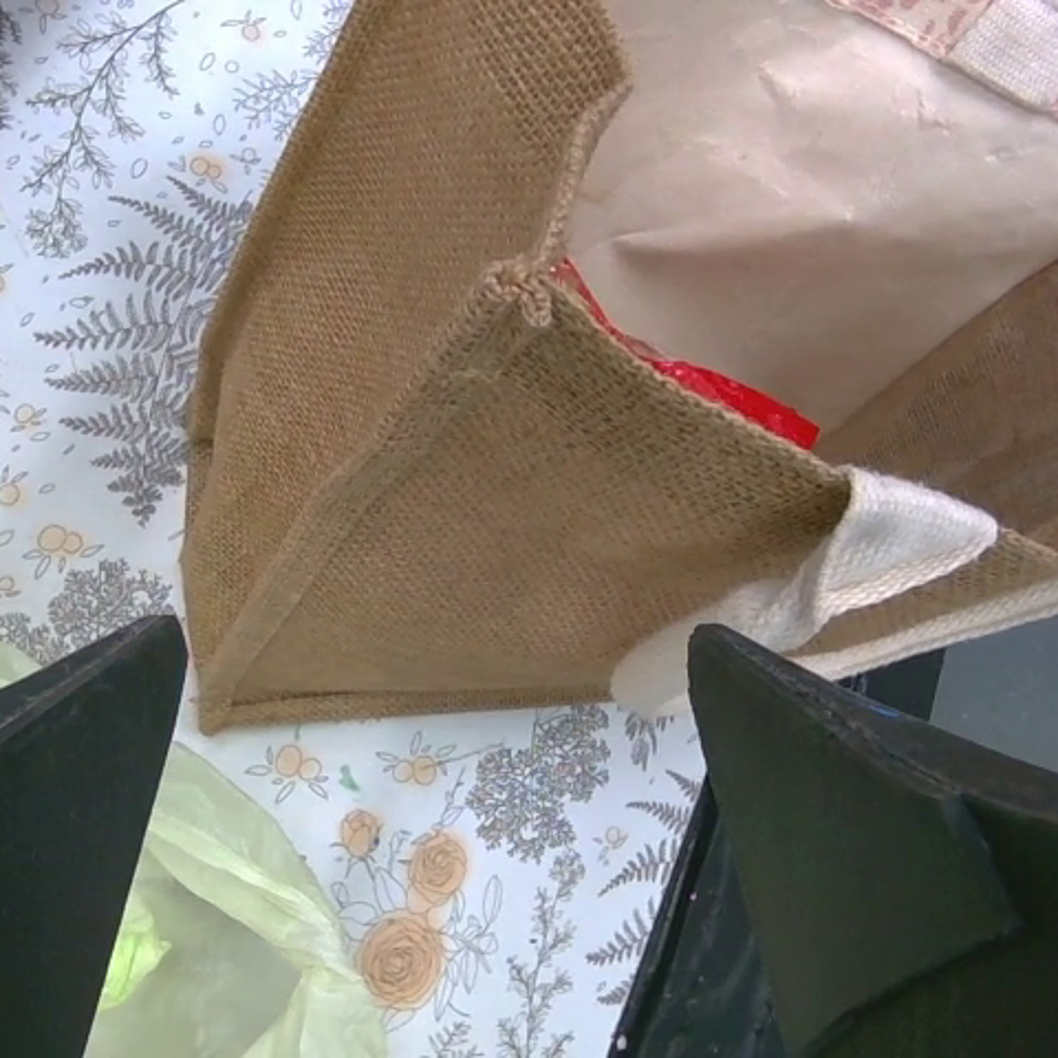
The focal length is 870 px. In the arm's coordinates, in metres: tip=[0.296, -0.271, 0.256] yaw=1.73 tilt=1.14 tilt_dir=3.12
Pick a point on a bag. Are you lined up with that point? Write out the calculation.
Bag: at (878, 210)
Going straight down, the gripper lands at: (253, 689)
Offset right in the image ≈ 0.212 m
Offset up in the image ≈ 0.183 m
Image right, in the arm's axes = (cos(yaw), sin(yaw)) = (cos(1.73), sin(1.73)) = (-0.159, 0.987)
Image up, in the arm's axes = (-sin(yaw), cos(yaw)) = (-0.987, -0.159)
Move = offset right · image right + offset up · image up = 0.212 · (-0.159, 0.987) + 0.183 · (-0.987, -0.159) = (-0.214, 0.180) m
Goal = tip + move = (0.296, -0.271) + (-0.214, 0.180) = (0.082, -0.091) m
Length of the move = √((-0.214)² + 0.180²) = 0.280 m
Lined up (within 0.02 m)? 0.280 ≥ 0.02, so no
